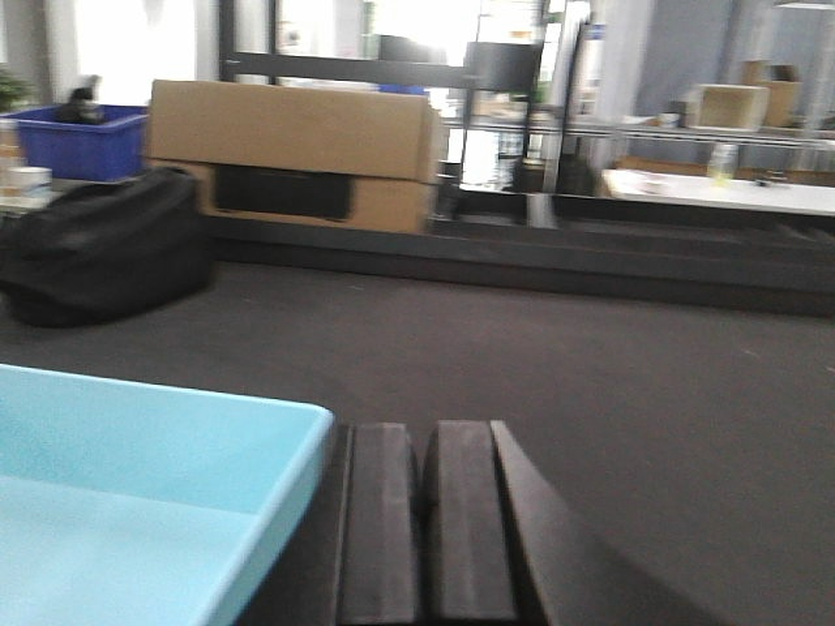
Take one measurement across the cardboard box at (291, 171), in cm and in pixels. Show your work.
Physical size ≈ 20.5 cm
Edges: (287, 221), (298, 88)
Size in the image = sqrt((298 - 287)^2 + (221 - 88)^2) = 133 px
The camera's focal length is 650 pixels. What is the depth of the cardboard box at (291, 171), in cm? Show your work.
Distance from the camera = focal length * physical size / size in the image = 650 * 20.5 / 133 = 100.2 cm
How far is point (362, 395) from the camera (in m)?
0.69
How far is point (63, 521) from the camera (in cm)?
48.2
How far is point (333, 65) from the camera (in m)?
1.62
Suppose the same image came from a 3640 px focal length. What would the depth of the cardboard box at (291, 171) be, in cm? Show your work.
Distance from the camera = focal length * physical size / size in the image = 3640 * 20.5 / 133 = 561.1 cm
